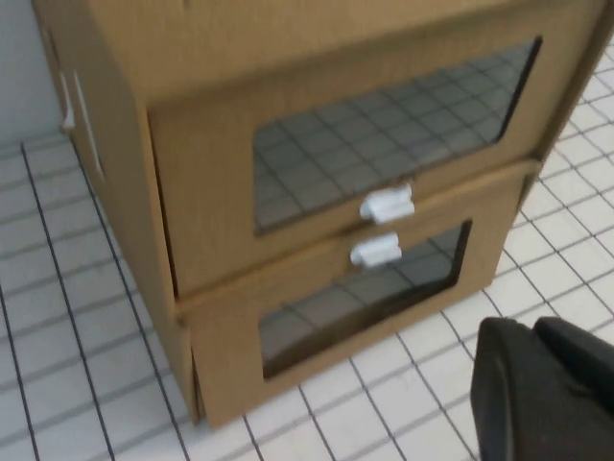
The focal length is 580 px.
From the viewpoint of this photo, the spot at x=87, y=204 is twenty-two inches away.
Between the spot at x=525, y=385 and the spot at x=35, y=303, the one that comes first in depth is the spot at x=525, y=385.
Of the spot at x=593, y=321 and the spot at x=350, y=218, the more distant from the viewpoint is the spot at x=593, y=321.
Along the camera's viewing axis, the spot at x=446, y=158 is fourteen inches out.
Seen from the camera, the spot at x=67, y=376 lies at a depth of eighteen inches.
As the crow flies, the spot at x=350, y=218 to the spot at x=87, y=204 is twelve inches.
